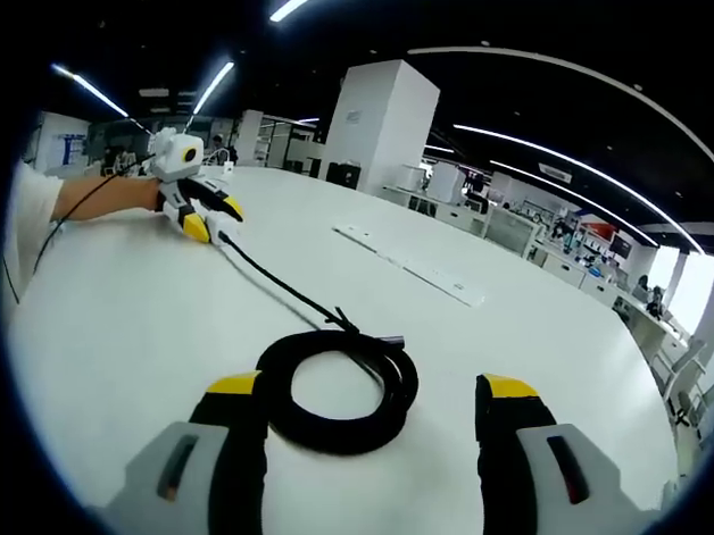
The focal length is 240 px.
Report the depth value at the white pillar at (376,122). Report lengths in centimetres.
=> I'd say 265.7 centimeters.
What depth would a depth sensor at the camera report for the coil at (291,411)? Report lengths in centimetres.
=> Looks like 10.6 centimeters.
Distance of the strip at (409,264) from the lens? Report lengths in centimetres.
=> Approximately 36.9 centimeters.
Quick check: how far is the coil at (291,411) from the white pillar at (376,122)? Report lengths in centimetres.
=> Best guess: 321.2 centimeters.
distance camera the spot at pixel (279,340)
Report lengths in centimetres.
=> 15.4 centimeters or so.
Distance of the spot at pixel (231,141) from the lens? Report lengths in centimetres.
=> It's about 516.9 centimeters away.
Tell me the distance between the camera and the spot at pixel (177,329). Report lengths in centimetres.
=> 14.0 centimeters.
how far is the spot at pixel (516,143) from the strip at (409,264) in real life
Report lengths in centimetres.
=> About 550.5 centimeters.
